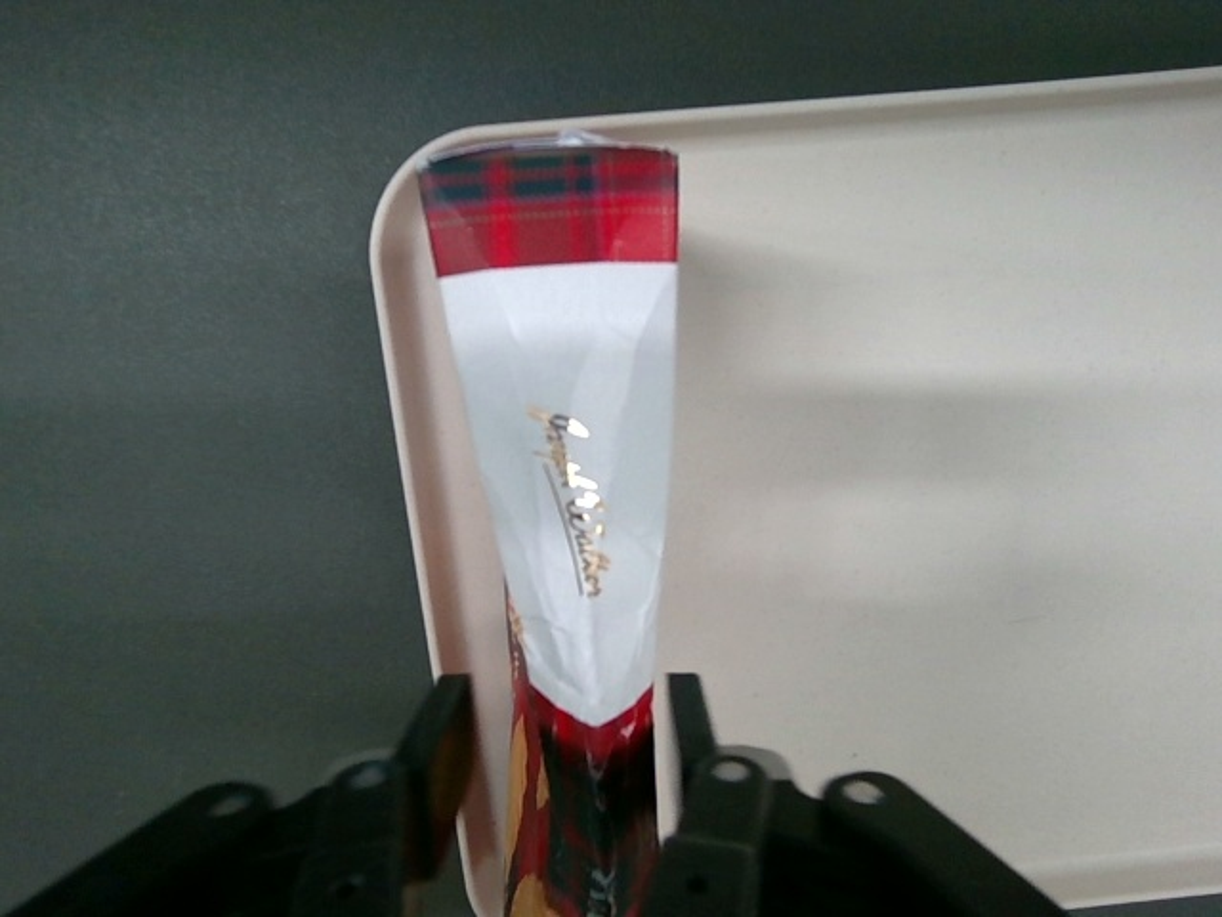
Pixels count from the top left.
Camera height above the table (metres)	0.229
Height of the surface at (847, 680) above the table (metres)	0.000
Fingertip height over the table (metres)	0.079
